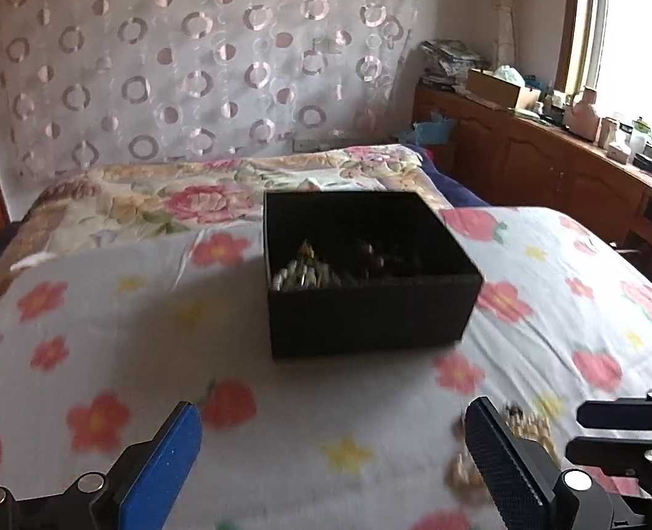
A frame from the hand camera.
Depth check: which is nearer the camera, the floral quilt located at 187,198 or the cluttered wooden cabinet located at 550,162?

the floral quilt

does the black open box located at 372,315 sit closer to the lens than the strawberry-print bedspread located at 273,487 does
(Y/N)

N

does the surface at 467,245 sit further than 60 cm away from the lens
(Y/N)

N

